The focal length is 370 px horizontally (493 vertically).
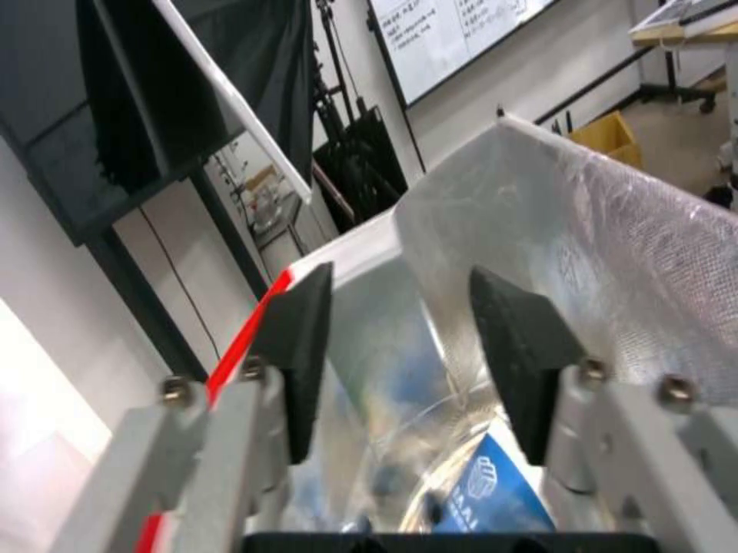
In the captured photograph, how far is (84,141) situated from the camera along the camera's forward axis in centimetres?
65.7

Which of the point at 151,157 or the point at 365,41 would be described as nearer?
the point at 151,157

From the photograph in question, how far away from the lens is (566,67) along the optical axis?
8.503 feet

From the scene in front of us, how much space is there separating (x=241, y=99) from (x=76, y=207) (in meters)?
0.467

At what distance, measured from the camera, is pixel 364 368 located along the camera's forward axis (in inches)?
13.48

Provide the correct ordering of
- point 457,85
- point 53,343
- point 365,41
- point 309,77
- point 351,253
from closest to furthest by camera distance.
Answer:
point 351,253 < point 53,343 < point 309,77 < point 365,41 < point 457,85

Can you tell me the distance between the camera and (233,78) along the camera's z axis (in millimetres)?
989

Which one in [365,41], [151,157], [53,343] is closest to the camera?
[53,343]

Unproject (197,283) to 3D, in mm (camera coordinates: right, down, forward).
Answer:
(-477, 9, 1009)

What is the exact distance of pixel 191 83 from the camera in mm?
1001

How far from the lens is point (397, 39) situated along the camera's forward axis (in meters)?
2.080

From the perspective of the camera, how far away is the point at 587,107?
8.368 feet

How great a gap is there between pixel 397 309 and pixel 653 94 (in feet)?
9.722

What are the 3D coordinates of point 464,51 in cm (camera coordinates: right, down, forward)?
(54.4, -100.6, 215.3)

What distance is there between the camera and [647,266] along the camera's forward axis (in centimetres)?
18.8

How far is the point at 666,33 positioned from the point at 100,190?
1383mm

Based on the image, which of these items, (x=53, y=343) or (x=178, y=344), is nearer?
(x=53, y=343)

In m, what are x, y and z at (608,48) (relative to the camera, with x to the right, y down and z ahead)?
(1.675, -1.234, 2.590)

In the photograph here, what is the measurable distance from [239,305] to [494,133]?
1039mm

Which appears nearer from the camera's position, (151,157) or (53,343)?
(53,343)

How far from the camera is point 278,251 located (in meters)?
1.562

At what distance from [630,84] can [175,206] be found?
293.8 centimetres

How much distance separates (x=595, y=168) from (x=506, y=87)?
266.9 centimetres
